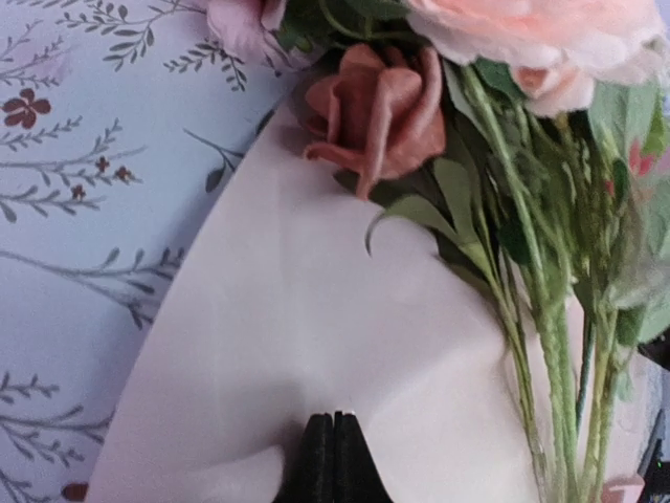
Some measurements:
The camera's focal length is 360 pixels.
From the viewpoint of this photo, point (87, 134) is 3.1 inches away.
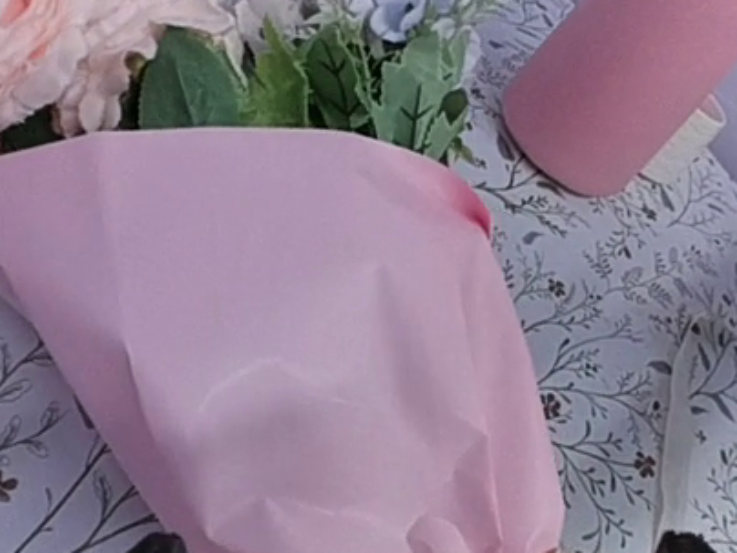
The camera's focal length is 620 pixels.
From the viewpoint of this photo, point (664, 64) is 13.9 inches away.
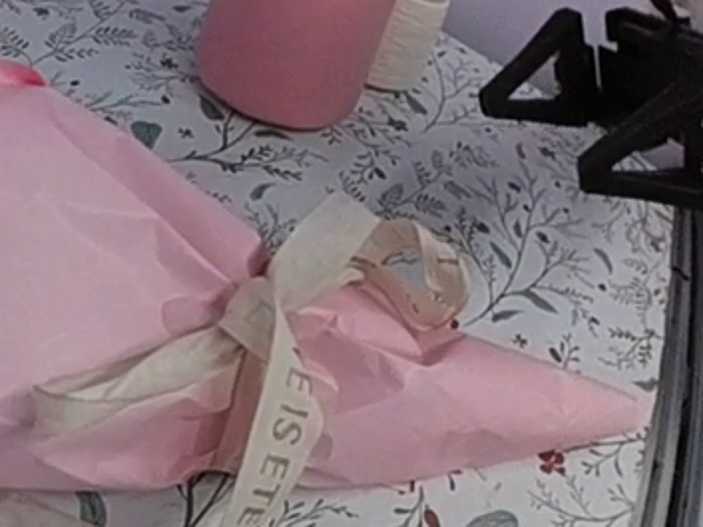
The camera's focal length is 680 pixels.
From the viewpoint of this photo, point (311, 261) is 10.2 inches away.
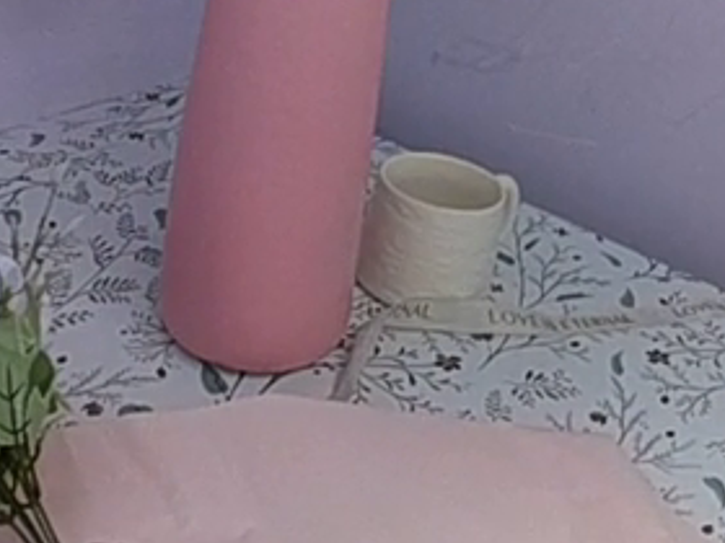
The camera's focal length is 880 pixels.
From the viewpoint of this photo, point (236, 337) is 20.1 inches away.
